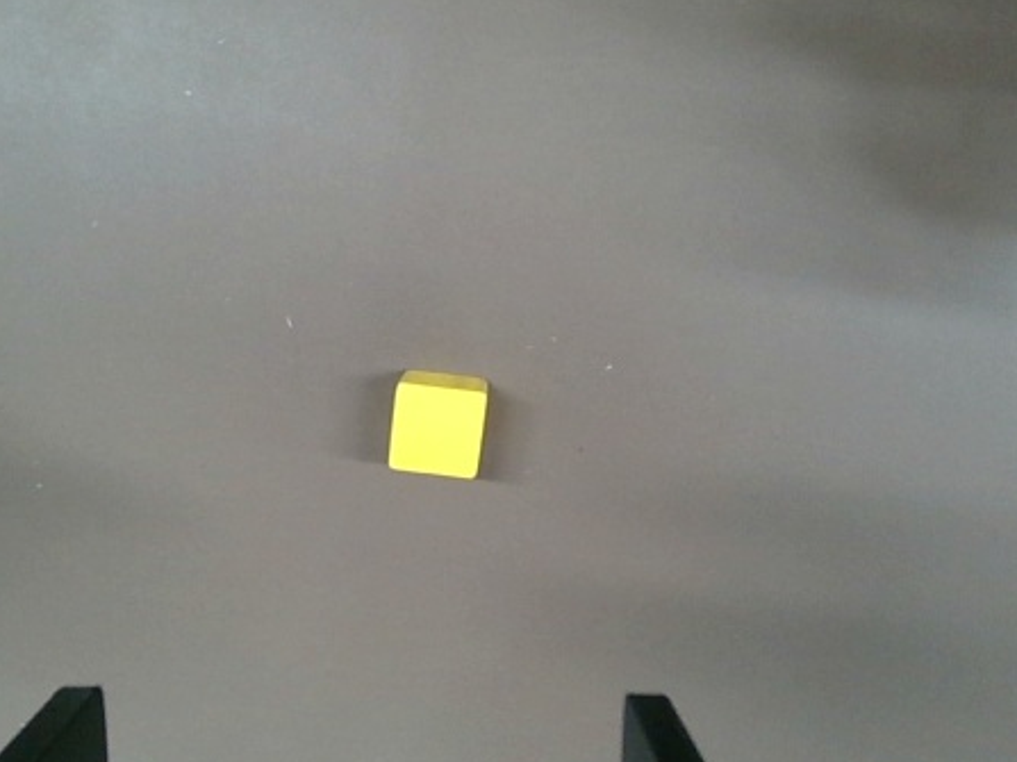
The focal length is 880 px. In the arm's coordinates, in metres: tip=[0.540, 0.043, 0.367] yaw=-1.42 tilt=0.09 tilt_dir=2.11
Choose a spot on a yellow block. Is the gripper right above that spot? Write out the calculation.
Yellow block: pixel (437, 431)
Spot straight below the gripper: (452, 416)
Gap right in the picture ≈ -0.008 m
Gap up in the picture ≈ -0.008 m
Picture right, in the arm's axes = (cos(yaw), sin(yaw)) = (cos(-1.42), sin(-1.42)) = (0.150, -0.989)
Picture up, in the arm's axes = (-sin(yaw), cos(yaw)) = (0.989, 0.150)
Move = gap right × picture right + gap up × picture up = -0.008 × (0.150, -0.989) + (-0.008) × (0.989, 0.150) = (-0.009, 0.007) m
New position = tip + move = (0.540, 0.043) + (-0.009, 0.007) = (0.531, 0.050) m
Length of the move = √((-0.009)² + 0.007²) = 0.011 m
Lined up (within 0.02 m)? 0.011 < 0.02, so yes
